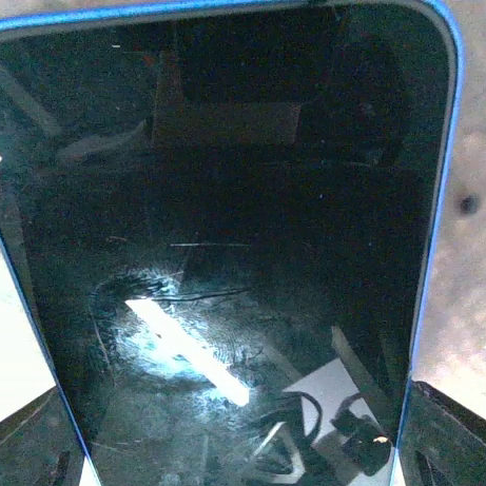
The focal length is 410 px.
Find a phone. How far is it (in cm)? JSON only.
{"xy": [209, 178], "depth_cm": 6.7}
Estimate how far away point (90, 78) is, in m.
0.060
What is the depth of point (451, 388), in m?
0.105
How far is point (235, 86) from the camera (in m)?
0.061
